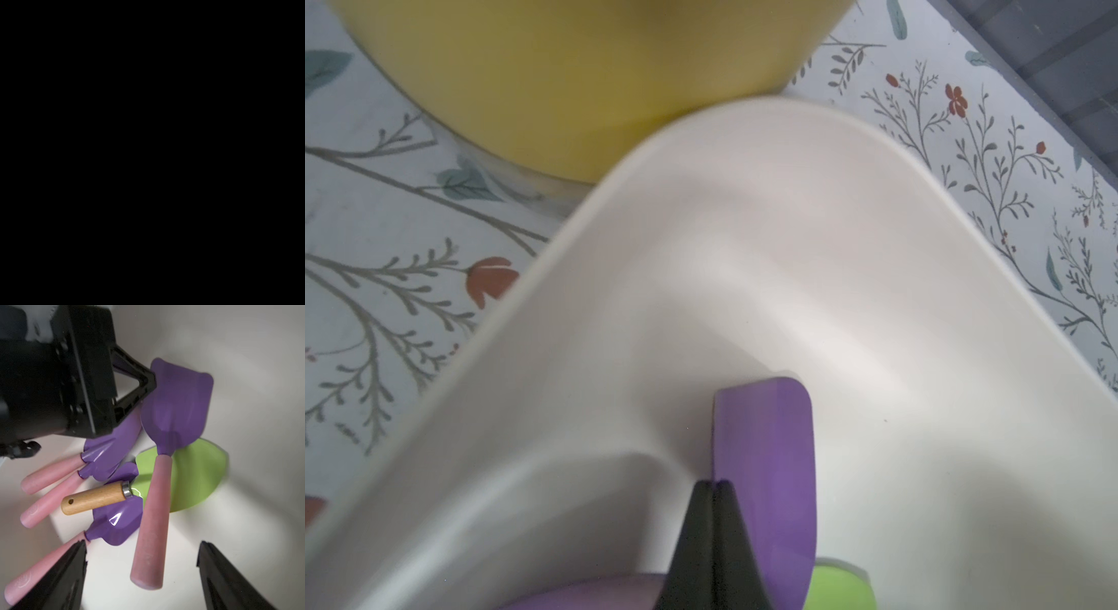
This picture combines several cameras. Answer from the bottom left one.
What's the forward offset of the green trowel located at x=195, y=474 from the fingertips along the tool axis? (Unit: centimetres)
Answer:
8.3
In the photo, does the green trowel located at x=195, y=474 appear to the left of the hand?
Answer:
No
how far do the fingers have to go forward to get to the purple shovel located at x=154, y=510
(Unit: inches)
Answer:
1.6
